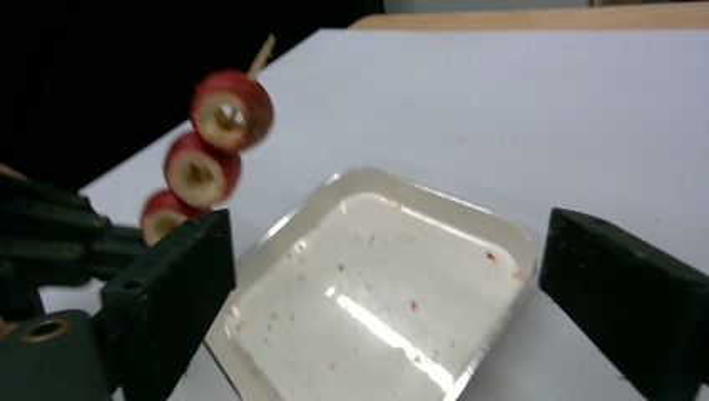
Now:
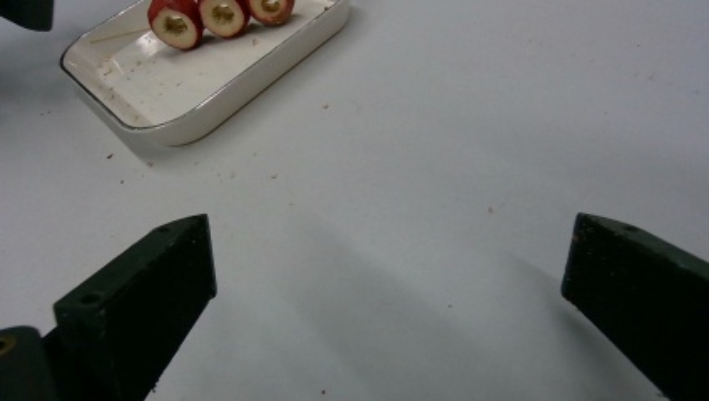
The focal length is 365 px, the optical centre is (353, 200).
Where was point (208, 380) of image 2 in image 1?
out of view
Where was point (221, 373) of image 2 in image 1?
out of view
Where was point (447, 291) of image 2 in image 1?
out of view
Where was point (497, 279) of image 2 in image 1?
out of view
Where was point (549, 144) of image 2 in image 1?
out of view
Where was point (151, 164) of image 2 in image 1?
out of view
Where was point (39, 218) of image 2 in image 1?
out of view
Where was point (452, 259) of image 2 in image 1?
out of view
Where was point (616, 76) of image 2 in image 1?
out of view
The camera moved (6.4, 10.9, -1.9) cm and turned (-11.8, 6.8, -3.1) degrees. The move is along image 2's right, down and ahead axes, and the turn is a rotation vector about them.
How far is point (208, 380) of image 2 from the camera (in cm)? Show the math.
In image 1: out of view, so can't triangulate
Estimated depth ≈ 11.1 cm
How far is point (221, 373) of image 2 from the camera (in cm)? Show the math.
In image 1: out of view, so can't triangulate
Estimated depth ≈ 11.1 cm
